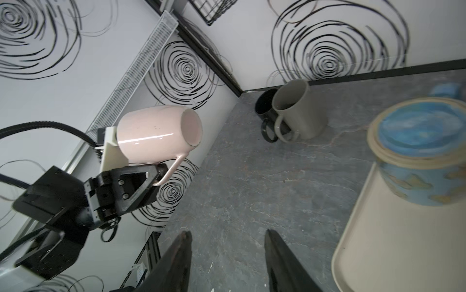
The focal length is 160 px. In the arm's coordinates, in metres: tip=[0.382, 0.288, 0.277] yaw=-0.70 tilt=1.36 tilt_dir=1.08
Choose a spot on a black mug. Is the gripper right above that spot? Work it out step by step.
Black mug: at (263, 103)
Where the gripper would land: (352, 289)
Offset right in the image ≈ -0.015 m
Offset up in the image ≈ 0.377 m
Image right, in the arm's axes = (cos(yaw), sin(yaw)) = (cos(-0.70), sin(-0.70)) = (0.765, -0.644)
Image up, in the arm's axes = (-sin(yaw), cos(yaw)) = (0.644, 0.765)
Move = offset right × image right + offset up × image up = -0.015 × (0.765, -0.644) + 0.377 × (0.644, 0.765) = (0.231, 0.298) m
Goal = tip + move = (0.382, 0.288) + (0.231, 0.298) = (0.613, 0.586) m
Distance to move = √(0.231² + 0.298²) = 0.377 m
Lined up (within 0.02 m)? 0.377 ≥ 0.02, so no
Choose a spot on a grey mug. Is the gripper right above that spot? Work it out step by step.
Grey mug: at (297, 111)
Where the gripper would land: (352, 289)
Offset right in the image ≈ 0.052 m, ignoring height (the point only appears left of the landing spot because of the viewpoint)
Offset up in the image ≈ 0.248 m
Image right, in the arm's axes = (cos(yaw), sin(yaw)) = (cos(-0.70), sin(-0.70)) = (0.765, -0.644)
Image up, in the arm's axes = (-sin(yaw), cos(yaw)) = (0.644, 0.765)
Move = offset right × image right + offset up × image up = 0.052 × (0.765, -0.644) + 0.248 × (0.644, 0.765) = (0.199, 0.156) m
Goal = tip + move = (0.382, 0.288) + (0.199, 0.156) = (0.581, 0.444) m
Distance to move = √(0.199² + 0.156²) = 0.253 m
Lined up (within 0.02 m)? 0.253 ≥ 0.02, so no
